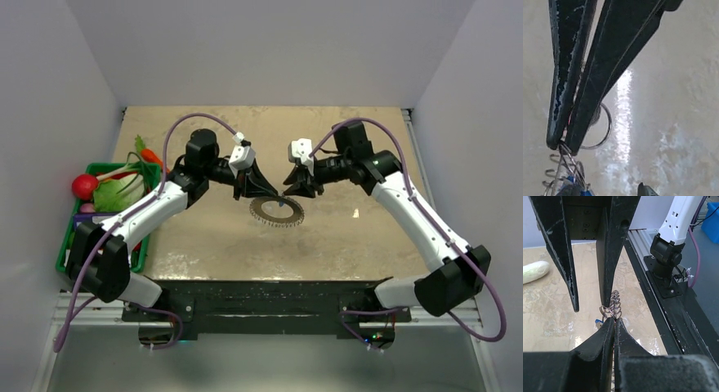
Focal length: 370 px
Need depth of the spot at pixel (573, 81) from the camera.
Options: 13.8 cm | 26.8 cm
13.8 cm

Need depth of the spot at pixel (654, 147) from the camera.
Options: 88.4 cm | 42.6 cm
42.6 cm

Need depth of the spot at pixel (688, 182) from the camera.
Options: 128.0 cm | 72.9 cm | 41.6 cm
41.6 cm

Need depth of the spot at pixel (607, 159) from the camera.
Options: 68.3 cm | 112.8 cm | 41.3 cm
41.3 cm

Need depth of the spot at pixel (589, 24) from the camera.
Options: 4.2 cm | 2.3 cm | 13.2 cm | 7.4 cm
13.2 cm

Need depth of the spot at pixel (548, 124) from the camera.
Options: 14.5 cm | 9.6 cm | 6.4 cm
14.5 cm

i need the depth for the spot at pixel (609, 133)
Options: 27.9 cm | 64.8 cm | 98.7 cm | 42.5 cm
42.5 cm

